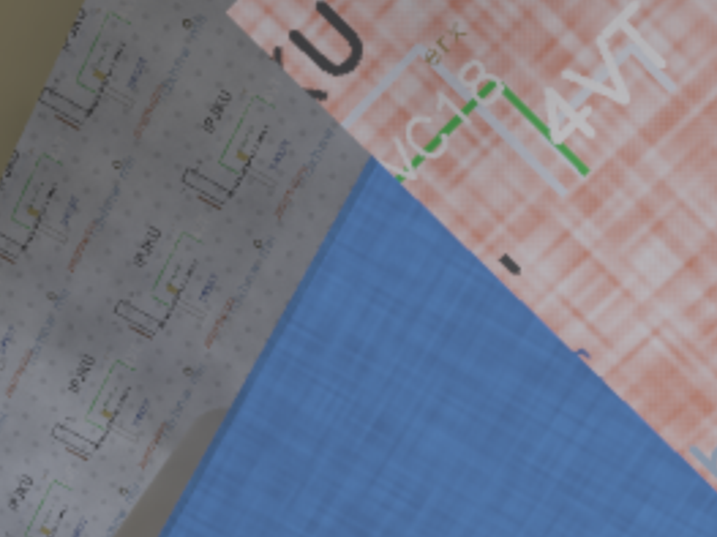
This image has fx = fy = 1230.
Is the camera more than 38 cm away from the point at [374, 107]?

Nope

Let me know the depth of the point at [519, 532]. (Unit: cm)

26.2 cm

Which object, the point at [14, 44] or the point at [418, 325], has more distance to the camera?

The point at [14, 44]

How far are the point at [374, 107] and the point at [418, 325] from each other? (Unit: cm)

4.5 cm

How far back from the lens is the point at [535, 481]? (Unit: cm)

25.8 cm

